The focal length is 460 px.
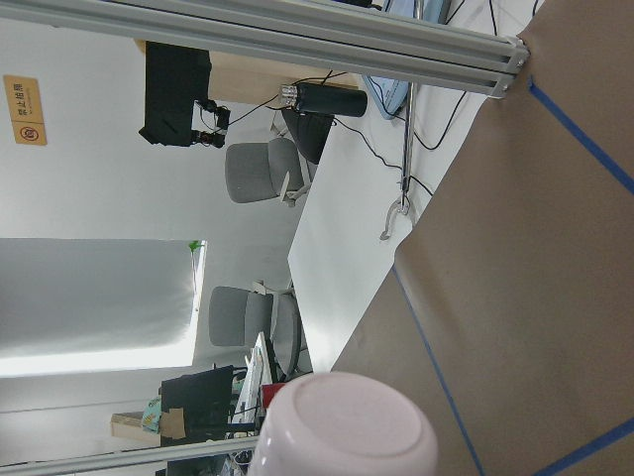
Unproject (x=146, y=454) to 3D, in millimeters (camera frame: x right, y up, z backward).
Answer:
(-462, -586, -1228)

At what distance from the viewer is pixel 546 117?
52.4 centimetres

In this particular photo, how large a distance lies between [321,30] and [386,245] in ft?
2.23

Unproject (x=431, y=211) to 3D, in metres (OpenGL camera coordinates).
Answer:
(0.182, 0.040, -0.735)

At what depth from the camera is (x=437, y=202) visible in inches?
28.37

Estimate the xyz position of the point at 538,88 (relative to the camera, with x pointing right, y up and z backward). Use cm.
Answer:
(25.7, 17.2, -53.4)

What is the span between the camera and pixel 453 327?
0.68m

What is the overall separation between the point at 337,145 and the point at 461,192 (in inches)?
29.90

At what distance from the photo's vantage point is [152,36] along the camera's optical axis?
43.4 cm

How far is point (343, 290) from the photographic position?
1.31m

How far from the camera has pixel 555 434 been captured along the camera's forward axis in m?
0.51

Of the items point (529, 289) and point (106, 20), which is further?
point (529, 289)

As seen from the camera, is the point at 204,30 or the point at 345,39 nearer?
the point at 204,30

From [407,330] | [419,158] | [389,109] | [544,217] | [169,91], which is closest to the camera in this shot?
[544,217]

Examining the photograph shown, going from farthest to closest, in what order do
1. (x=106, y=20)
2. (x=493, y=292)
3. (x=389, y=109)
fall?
(x=389, y=109) → (x=493, y=292) → (x=106, y=20)

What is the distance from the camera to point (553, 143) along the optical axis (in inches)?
20.27

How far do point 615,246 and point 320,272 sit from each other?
42.58 inches

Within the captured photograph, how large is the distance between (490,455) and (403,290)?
29.5cm

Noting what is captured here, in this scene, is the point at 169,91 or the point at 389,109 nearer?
the point at 389,109

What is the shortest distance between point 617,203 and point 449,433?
0.42m

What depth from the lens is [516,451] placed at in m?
0.56

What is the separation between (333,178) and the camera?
1.40m

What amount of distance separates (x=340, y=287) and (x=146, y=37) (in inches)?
38.87
